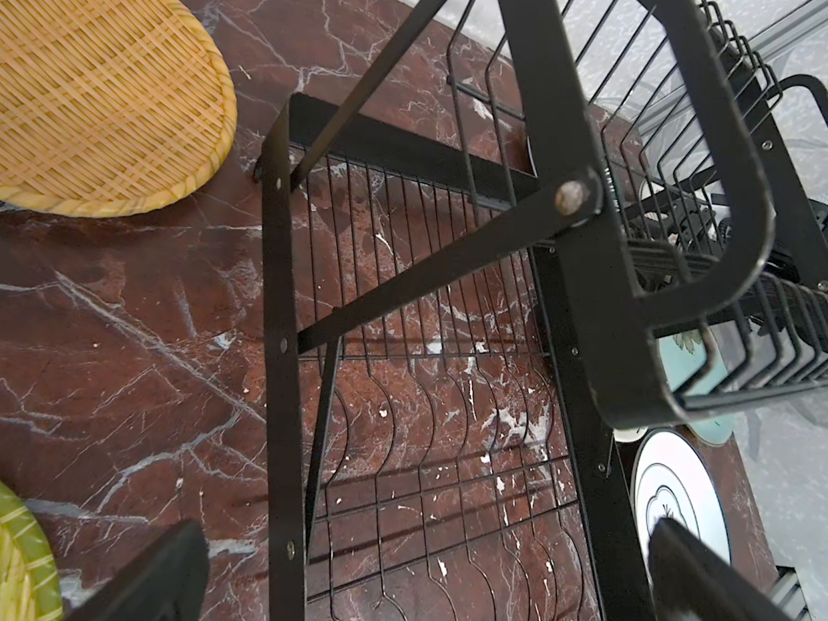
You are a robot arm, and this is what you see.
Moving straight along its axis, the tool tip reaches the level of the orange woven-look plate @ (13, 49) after 22.6 centimeters.
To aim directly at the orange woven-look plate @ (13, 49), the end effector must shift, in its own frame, up.
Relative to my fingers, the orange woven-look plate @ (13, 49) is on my left.
